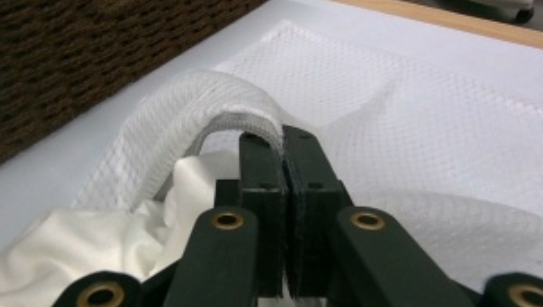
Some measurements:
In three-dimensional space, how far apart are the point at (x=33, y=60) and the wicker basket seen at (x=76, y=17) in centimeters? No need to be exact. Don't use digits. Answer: four centimetres
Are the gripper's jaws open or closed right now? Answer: The jaws are closed, pressed together with fabric pinched between them.
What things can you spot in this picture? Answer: I can see a black gripper with brass-coloured fittings, white textured fabric, a smooth cream fabric, a brown woven item and a white surface with a wood-toned edge.
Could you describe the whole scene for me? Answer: A black gripper reaches in over a white surface where pale fabric is spread out and bunched up. Some of the textured white fabric arches up into the gripper, with a smooth cream fabric crumpled on the left. A dark brown woven item sits in the upper left corner, and a wood-toned edge runs along the upper right.
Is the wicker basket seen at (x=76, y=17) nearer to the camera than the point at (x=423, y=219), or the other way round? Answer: the point at (x=423, y=219)
